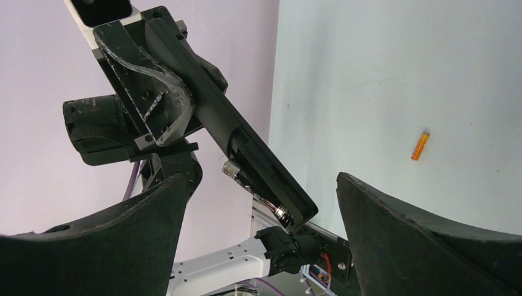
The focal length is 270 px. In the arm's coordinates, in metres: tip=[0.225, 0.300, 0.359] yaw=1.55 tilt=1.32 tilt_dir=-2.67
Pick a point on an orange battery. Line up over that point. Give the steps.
Orange battery: at (425, 135)
Going straight down, the gripper lands at: (262, 179)
Gap right in the picture ~ -0.099 m (measured in the arm's xy plane; from this camera angle, the point appears right of the landing spot)
Gap up in the picture ~ 0.072 m
Picture right, in the arm's axes = (cos(yaw), sin(yaw)) = (cos(1.55), sin(1.55)) = (0.021, 1.000)
Picture up, in the arm's axes = (-sin(yaw), cos(yaw)) = (-1.000, 0.021)
Move = gap right * picture right + gap up * picture up = -0.099 * (0.021, 1.000) + 0.072 * (-1.000, 0.021) = (-0.074, -0.097) m
New position = tip + move = (0.225, 0.300) + (-0.074, -0.097) = (0.151, 0.203) m
Length of the move = sqrt((-0.074)**2 + (-0.097)**2) = 0.122 m
Lined up to begin with (within 0.02 m)? 0.122 >= 0.02, so no
